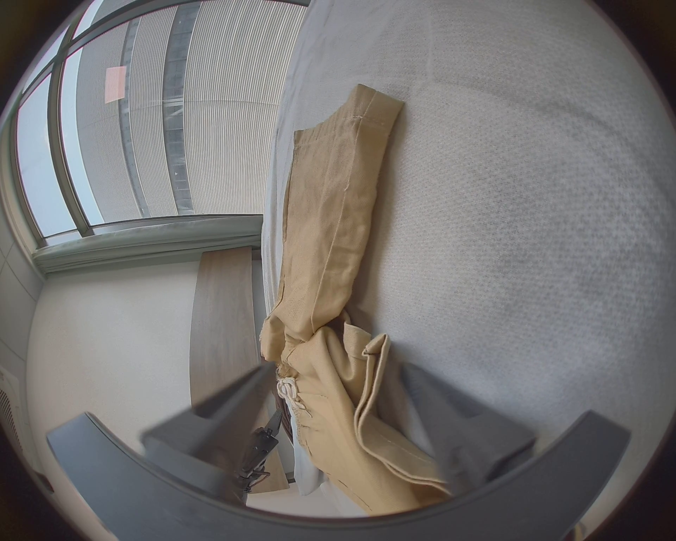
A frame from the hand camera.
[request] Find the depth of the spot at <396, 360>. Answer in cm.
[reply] ~9.2 centimetres
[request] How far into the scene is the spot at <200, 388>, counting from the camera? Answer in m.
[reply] ~0.691 metres
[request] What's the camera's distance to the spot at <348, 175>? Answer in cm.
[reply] ~8.5 centimetres
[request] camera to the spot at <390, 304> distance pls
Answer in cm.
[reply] ~9.3 centimetres
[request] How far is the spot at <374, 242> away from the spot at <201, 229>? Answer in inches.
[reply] ~52.3 inches
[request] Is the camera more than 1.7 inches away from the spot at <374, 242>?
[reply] yes
